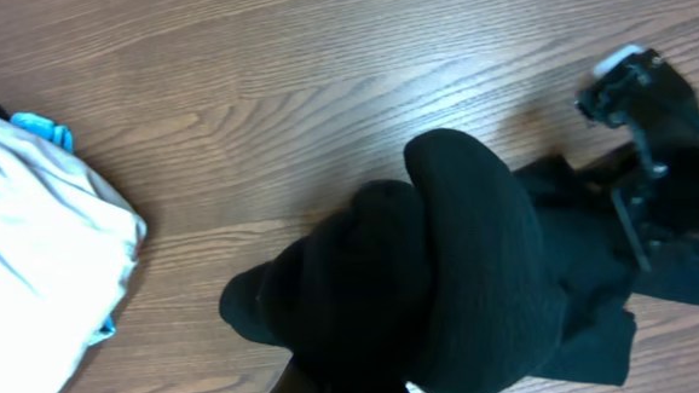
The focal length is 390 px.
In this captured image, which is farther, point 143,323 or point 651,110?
point 143,323

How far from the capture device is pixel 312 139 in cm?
39.7

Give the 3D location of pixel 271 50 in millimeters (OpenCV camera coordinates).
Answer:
(-79, -148, 393)

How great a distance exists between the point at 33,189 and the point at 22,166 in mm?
25

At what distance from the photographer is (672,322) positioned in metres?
0.38

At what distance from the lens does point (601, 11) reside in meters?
0.36

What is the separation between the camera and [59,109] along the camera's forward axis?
41.6 cm

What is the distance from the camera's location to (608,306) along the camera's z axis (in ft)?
1.19

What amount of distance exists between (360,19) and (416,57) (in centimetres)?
6.6

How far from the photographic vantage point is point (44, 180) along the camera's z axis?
341mm

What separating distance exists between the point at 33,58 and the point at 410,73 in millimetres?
404

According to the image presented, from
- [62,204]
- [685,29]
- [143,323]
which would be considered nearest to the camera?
[62,204]

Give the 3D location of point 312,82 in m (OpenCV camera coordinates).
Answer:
(-0.037, -0.114, 0.393)

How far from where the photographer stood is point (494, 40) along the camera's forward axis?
37.5 cm

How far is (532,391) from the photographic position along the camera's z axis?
399mm

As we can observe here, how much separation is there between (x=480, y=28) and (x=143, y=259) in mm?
420

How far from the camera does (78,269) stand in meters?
0.33

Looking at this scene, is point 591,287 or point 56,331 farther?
point 591,287

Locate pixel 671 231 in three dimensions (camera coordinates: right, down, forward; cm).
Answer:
(20.4, 2.2, 24.9)

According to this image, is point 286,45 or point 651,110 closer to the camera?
point 651,110

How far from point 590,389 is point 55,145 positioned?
58.0 cm

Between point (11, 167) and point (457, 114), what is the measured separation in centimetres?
40.9

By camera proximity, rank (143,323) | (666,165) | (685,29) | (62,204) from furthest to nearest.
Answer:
(143,323) > (685,29) > (62,204) > (666,165)
